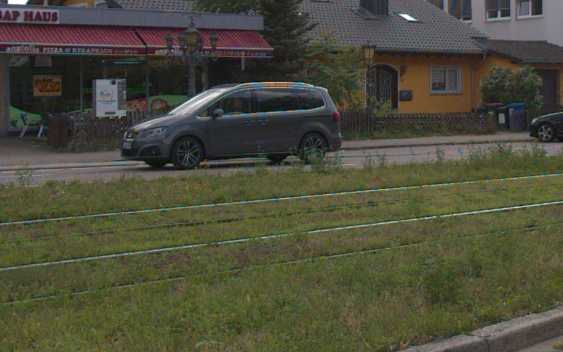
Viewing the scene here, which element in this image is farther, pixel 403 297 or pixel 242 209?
pixel 242 209

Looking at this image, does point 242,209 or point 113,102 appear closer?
point 242,209

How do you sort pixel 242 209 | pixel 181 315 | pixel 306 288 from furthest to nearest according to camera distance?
pixel 242 209 > pixel 306 288 > pixel 181 315

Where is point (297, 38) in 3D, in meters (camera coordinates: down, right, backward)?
(-4.79, 0.57, -37.81)

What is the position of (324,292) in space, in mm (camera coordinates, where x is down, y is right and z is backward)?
(770, 301, -7305)

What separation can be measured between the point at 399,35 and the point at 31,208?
3486 cm

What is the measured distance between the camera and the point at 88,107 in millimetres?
36418

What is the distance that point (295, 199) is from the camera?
1468cm

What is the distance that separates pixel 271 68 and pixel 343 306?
31.5 metres

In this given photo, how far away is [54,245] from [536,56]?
39.7 meters

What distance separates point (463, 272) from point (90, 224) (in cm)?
644

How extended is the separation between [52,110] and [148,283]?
28.2 meters

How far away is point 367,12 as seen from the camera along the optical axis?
1938 inches

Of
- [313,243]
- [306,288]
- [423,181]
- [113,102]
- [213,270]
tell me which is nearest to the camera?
[306,288]

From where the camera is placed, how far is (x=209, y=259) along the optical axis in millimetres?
9143

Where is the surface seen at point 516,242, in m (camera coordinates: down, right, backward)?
(0.60, 2.20, -9.65)

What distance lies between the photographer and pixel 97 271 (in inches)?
354

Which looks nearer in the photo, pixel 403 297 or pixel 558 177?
pixel 403 297

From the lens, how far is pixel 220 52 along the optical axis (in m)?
35.3

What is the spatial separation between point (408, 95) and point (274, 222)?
3544 centimetres

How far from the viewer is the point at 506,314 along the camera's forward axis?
20.6 ft

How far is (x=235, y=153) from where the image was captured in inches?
857

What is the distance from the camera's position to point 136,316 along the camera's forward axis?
6.71 meters
